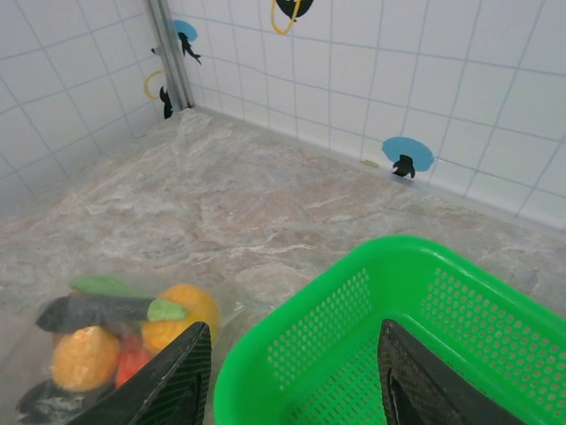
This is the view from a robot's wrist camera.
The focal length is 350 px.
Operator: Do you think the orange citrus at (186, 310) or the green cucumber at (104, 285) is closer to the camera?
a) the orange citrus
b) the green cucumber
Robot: a
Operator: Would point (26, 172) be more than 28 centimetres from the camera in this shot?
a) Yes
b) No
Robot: a
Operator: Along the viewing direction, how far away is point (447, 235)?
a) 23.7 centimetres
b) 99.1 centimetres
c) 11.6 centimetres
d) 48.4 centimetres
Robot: d
